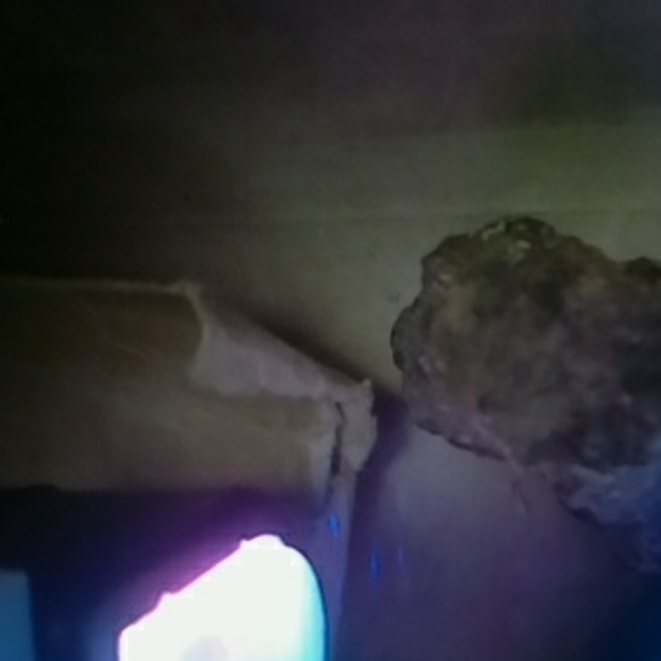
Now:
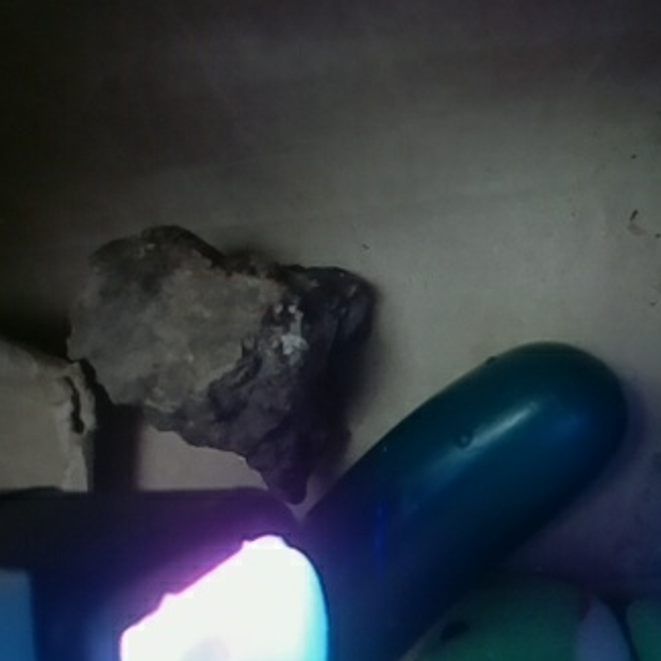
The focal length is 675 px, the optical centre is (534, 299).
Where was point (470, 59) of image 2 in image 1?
out of view
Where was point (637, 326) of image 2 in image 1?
out of view
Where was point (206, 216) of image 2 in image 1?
[496, 197]
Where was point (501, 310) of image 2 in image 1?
out of view
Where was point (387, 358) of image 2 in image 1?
out of view
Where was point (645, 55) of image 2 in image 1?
out of view
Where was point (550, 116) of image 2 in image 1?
out of view
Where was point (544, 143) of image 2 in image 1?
out of view
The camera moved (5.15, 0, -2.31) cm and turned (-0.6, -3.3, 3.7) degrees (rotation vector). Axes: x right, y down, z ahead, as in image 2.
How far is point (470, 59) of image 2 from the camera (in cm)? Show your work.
In image 1: out of view, so can't triangulate
Depth ~ 9.6 cm
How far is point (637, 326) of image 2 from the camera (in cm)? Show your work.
In image 1: out of view, so can't triangulate
Depth ~ 10.4 cm
